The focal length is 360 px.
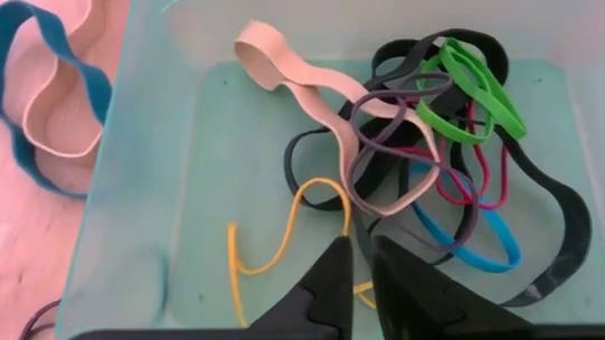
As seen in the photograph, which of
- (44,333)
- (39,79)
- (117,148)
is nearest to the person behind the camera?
(117,148)

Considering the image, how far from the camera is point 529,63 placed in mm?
222

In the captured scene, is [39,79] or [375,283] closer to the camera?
[375,283]

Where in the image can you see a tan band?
(299, 74)

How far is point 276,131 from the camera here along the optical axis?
22.1 cm

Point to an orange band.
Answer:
(283, 242)

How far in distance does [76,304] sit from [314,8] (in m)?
0.18

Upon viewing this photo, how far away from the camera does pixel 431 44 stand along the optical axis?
0.21 meters

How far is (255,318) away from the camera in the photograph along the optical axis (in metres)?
0.18

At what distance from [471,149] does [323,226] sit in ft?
0.32

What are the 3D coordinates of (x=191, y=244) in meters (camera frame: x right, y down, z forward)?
(-0.060, 0.041, 0.201)

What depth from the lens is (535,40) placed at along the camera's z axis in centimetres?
21.1

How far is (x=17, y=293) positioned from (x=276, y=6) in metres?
0.21

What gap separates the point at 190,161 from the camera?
219 millimetres

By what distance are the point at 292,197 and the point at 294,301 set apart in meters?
0.14

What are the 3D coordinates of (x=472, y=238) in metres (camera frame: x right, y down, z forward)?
(0.091, 0.037, 0.187)

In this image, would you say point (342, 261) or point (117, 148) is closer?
point (342, 261)

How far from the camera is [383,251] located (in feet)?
0.30

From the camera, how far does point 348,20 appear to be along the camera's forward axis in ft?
0.69
